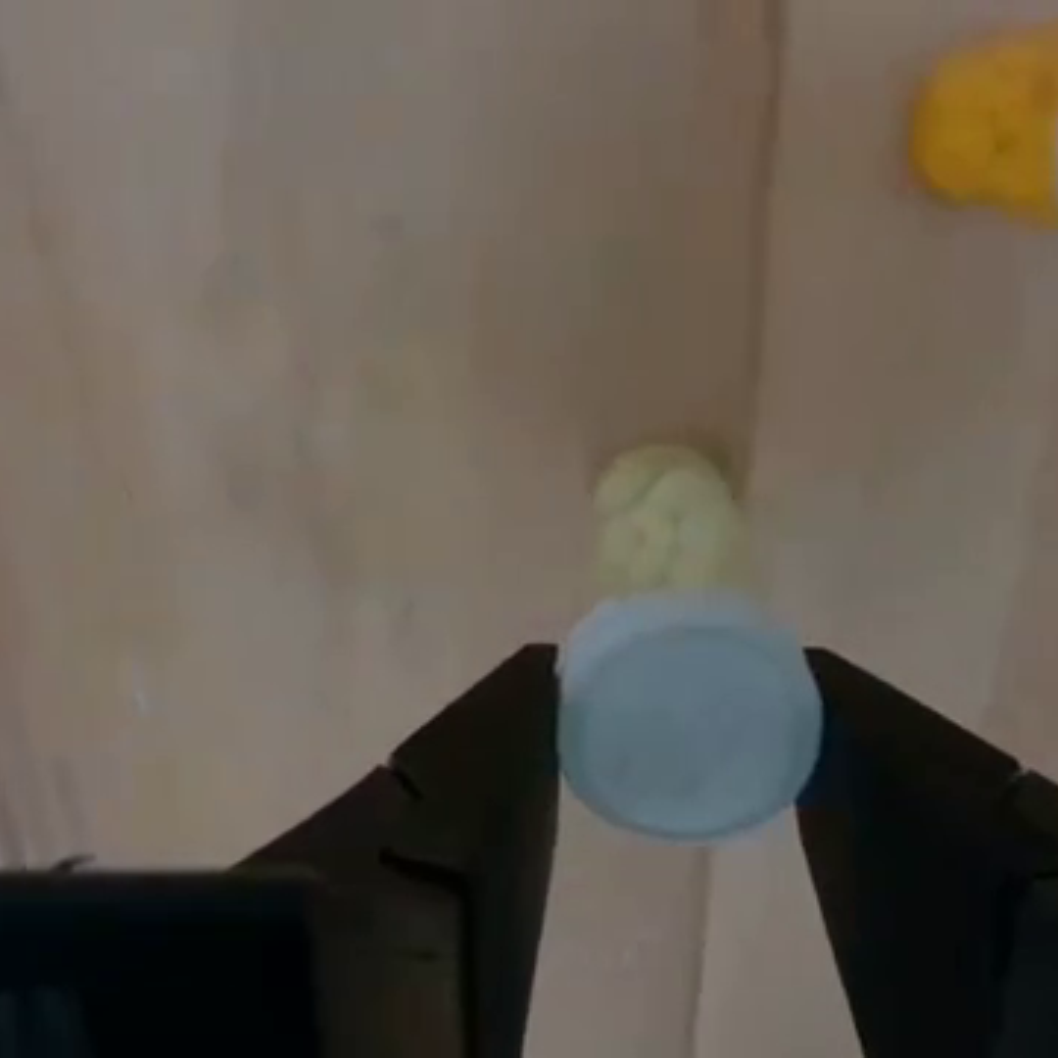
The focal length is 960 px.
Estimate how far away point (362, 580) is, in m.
0.16
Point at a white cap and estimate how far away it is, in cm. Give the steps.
Pixel: (692, 709)
Opposite edges: (690, 595), (690, 839)
Span in the image = 839 - 595 = 244 px
Real span ≈ 2.6 cm
Depth = focal length * real span / span in the image = 960 * 2.6 / 244 = 10.2 cm
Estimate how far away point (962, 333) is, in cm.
14.7
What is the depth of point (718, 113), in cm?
13.5
